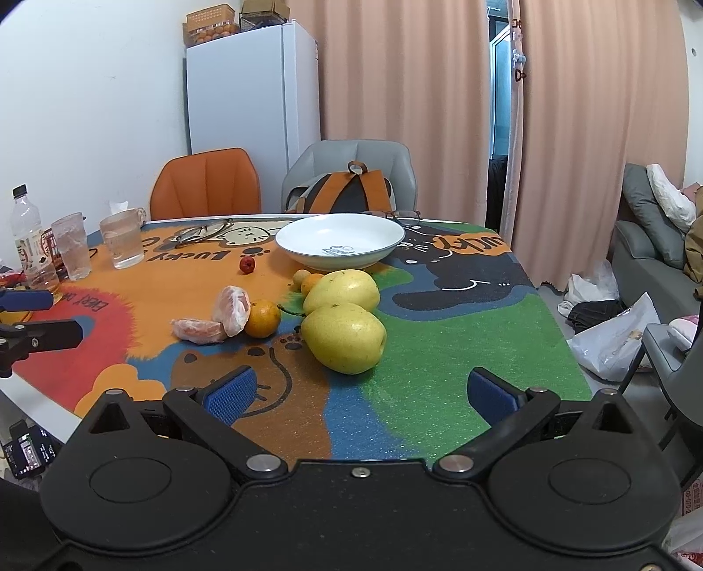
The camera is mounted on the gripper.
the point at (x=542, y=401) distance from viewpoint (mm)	78
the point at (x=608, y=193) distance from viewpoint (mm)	1495
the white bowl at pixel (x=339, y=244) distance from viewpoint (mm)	548
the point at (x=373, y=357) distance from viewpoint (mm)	266
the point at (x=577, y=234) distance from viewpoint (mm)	1637
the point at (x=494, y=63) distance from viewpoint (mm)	1341
